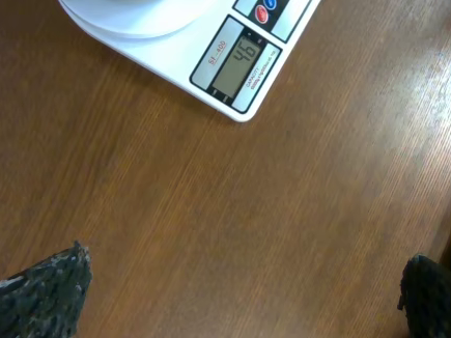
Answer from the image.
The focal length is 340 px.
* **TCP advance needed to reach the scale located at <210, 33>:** 0.23 m.
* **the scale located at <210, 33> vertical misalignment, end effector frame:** 0.04 m up.
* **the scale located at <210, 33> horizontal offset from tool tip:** 0.03 m left.
